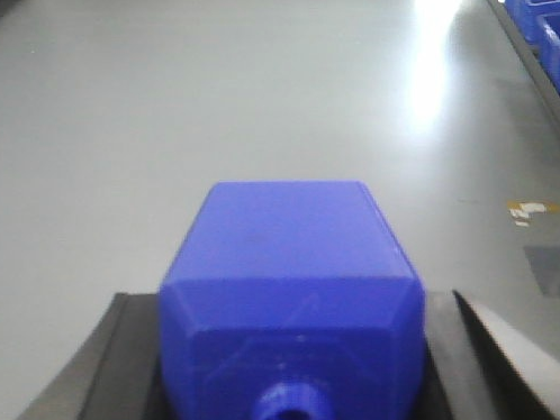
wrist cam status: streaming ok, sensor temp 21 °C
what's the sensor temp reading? 21 °C
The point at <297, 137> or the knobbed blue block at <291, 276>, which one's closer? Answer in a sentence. The nearer one is the knobbed blue block at <291, 276>.
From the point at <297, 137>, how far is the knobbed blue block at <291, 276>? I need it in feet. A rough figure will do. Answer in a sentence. It comes to 6 feet.
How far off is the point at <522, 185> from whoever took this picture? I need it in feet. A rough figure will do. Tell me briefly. About 6 feet.
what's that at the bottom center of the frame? It's a chunky plastic-looking block with a round knob-like part on its near side.
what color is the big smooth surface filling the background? It's grey.
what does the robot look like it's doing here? It seems to be holding or handling a chunky block close to the camera, above a smooth surface.
